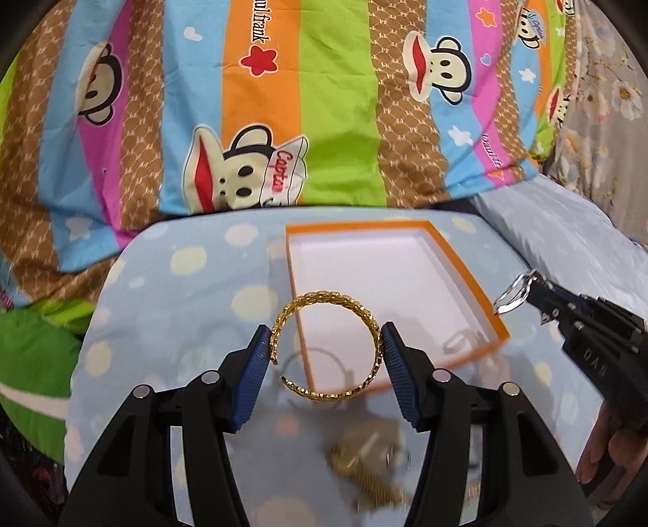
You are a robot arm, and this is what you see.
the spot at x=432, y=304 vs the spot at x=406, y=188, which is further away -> The spot at x=406, y=188.
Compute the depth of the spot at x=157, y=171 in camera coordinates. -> Approx. 345mm.
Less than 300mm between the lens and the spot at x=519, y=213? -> No.
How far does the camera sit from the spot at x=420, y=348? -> Approx. 225mm.
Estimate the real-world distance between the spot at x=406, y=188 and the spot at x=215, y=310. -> Approx. 396mm.
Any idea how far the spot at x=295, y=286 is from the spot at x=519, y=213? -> Approx. 468mm.
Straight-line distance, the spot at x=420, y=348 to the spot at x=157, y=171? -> Approx. 473mm.
